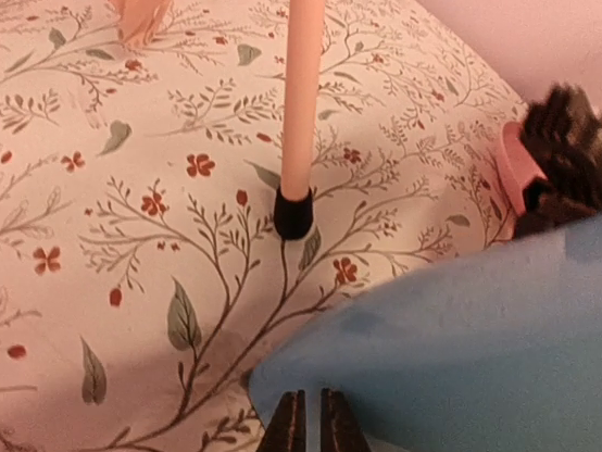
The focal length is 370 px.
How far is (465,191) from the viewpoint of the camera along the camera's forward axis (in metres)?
0.283

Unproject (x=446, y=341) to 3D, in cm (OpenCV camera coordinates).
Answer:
(2.9, 2.3, 6.8)

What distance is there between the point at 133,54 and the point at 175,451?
234 millimetres

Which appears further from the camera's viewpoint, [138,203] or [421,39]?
[421,39]

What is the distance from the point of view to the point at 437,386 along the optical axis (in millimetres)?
68

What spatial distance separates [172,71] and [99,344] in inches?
6.96

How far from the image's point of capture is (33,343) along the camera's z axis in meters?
0.116

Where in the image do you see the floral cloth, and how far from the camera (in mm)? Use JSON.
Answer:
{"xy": [132, 180], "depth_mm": 172}

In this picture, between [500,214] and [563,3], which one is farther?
[563,3]

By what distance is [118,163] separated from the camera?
0.568ft

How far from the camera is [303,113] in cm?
14.3

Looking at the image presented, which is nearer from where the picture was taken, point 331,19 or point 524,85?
point 331,19

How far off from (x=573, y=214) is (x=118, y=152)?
0.235m

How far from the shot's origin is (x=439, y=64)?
41.3 centimetres

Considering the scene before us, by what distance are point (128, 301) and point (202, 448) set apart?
0.067 meters

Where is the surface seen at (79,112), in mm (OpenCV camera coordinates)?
(-126, -63, 178)

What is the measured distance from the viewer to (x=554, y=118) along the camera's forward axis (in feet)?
0.332

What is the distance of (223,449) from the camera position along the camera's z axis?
0.416ft
